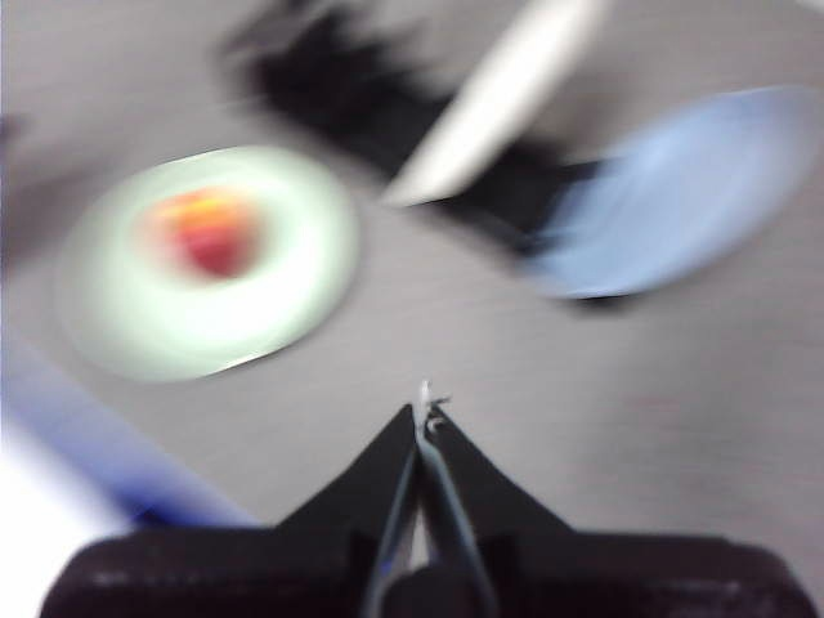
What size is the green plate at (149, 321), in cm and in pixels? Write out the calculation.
Physical size ≈ 25.1 cm
Edges: (59, 311), (352, 214)
Size in pixels = sqrt((352 - 59)^2 + (311 - 214)^2) = 309 px
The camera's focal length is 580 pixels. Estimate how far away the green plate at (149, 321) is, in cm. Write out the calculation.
Distance = focal length * physical size / size in pixels = 580 * 25.1 / 309 = 47.1 cm
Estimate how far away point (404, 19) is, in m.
0.623
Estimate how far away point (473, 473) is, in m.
0.096
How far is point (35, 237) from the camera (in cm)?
49.3
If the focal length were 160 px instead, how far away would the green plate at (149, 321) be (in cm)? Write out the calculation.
Distance = focal length * physical size / size in pixels = 160 * 25.1 / 309 = 13.0 cm
